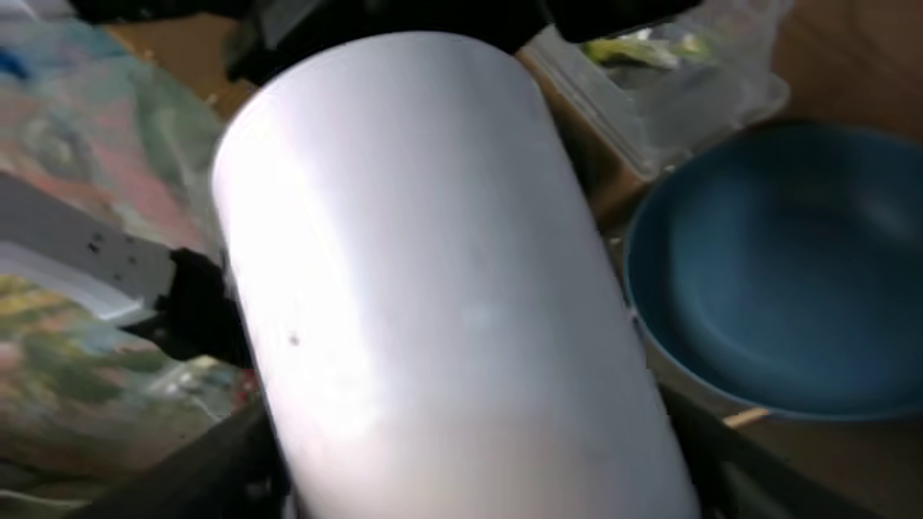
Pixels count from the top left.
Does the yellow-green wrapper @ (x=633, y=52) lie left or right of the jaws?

Right

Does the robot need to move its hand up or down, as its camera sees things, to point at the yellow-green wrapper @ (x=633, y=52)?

Up

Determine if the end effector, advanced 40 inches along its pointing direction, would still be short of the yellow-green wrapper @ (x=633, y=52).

No

